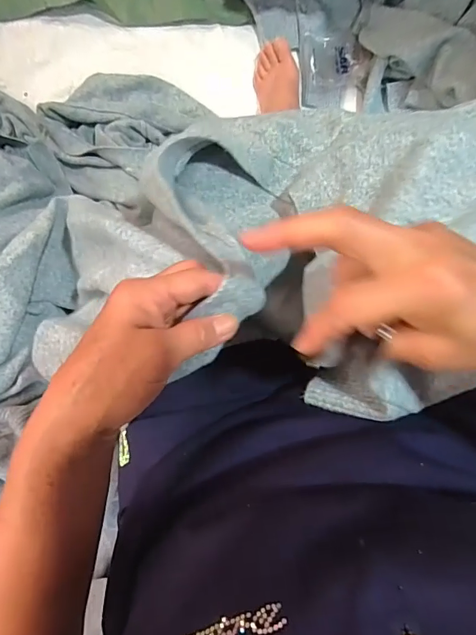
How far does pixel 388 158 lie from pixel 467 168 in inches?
2.70

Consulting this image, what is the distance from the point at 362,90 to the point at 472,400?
680mm

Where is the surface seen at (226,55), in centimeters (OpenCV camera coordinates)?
(-2.3, -50.0, 79.9)

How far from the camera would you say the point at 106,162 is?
0.71 meters

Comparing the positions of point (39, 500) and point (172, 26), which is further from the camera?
point (172, 26)

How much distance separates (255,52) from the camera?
79.8 cm

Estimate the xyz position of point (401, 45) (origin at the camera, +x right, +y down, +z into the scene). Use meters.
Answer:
(0.292, -0.487, 0.749)

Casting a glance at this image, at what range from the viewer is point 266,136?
0.45 metres

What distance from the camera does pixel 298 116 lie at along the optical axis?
47.3 centimetres

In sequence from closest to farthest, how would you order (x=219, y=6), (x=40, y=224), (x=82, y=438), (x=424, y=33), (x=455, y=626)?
(x=455, y=626) → (x=82, y=438) → (x=40, y=224) → (x=424, y=33) → (x=219, y=6)

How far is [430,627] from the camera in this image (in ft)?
0.58

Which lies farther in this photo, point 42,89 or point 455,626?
point 42,89

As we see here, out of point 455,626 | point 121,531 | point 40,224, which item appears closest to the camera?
point 455,626

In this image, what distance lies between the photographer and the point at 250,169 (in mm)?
429

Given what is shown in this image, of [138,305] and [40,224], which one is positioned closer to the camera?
[138,305]

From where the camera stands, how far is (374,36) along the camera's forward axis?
2.556 ft

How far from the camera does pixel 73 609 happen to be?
11.11 inches

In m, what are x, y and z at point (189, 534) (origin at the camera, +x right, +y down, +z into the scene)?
(-0.033, 0.145, 0.279)

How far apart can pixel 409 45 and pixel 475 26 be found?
0.417ft

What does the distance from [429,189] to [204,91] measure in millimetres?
615

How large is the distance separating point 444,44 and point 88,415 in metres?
0.84

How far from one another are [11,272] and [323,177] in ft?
1.28

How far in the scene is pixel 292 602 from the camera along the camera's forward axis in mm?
188
